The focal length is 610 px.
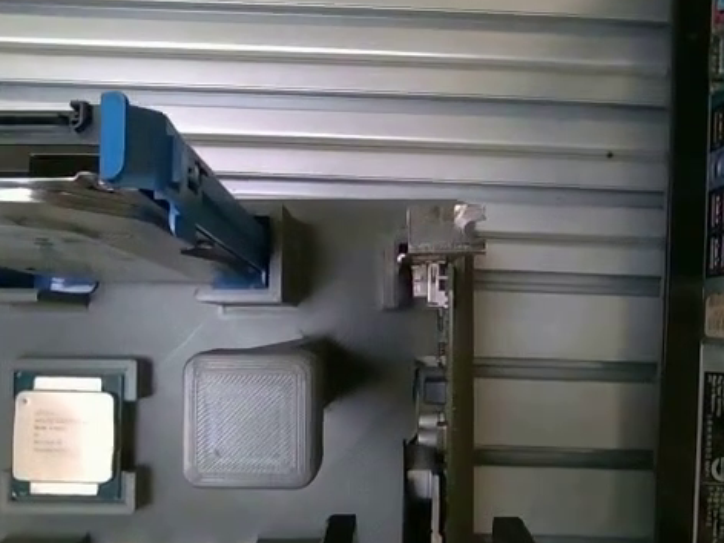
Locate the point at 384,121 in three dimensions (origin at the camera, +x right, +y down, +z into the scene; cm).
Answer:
(1.0, -6.8, 27.8)

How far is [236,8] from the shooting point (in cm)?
28.6

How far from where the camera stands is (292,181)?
0.278 metres

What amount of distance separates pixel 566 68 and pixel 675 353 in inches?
5.37

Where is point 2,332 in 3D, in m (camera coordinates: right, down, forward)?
(-0.158, 0.027, 0.268)

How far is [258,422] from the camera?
123mm

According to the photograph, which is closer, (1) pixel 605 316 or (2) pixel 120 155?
(2) pixel 120 155

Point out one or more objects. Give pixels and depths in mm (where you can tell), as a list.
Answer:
- square silver chip (63,434): 247 mm
- grey holder (352,316): 265 mm
- ribbed aluminium table (306,55): 283 mm
- gpu (459,376)
- grey ribbed block (253,414): 123 mm

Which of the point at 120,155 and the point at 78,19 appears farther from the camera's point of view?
the point at 78,19

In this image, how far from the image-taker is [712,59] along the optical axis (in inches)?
9.85

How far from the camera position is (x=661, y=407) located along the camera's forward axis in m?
0.251

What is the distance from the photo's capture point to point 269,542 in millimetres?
250

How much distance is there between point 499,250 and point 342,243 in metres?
0.070

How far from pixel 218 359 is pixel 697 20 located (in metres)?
0.254

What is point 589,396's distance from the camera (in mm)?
263

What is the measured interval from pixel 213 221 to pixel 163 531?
0.162m

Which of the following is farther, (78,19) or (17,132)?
(78,19)

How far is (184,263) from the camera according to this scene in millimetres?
202
